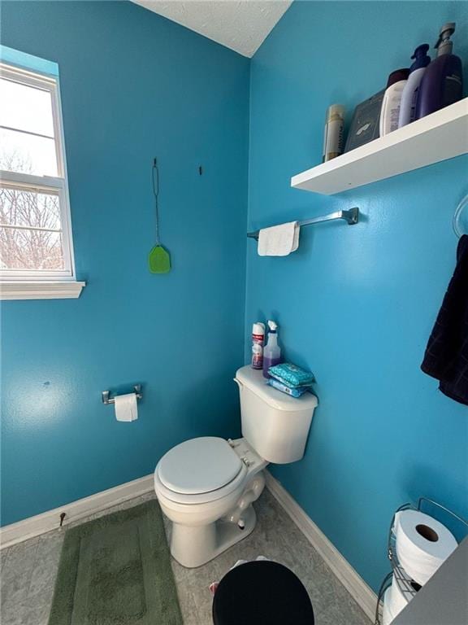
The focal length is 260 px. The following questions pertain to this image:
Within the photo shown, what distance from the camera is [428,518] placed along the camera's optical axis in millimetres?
739

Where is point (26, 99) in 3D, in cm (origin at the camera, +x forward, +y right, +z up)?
(118, -94, 96)

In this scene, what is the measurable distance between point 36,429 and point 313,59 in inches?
82.1

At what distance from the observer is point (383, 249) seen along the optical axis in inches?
35.4

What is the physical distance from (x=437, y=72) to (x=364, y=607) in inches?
71.4

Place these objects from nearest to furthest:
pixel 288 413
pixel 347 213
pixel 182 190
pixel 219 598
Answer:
pixel 219 598 → pixel 347 213 → pixel 288 413 → pixel 182 190

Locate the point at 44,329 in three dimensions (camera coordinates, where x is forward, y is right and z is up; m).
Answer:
(1.20, -0.87, -0.08)

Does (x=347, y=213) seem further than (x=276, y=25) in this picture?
No

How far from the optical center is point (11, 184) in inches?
45.5

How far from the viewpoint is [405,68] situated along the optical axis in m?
0.77

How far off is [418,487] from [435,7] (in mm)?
1423

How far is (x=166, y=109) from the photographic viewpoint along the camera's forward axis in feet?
4.33

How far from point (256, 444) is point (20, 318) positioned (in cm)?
125

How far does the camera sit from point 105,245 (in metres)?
1.28

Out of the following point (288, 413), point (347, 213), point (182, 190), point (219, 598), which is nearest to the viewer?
point (219, 598)

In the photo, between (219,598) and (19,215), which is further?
(19,215)

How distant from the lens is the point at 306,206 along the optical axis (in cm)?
120

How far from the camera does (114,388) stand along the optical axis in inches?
55.1

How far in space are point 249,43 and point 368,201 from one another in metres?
1.20

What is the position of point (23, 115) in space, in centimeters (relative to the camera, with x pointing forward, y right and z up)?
(118, -95, 89)

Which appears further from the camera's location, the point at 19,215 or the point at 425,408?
the point at 19,215

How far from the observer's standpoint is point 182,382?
5.16 feet

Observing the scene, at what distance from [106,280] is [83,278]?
0.10m
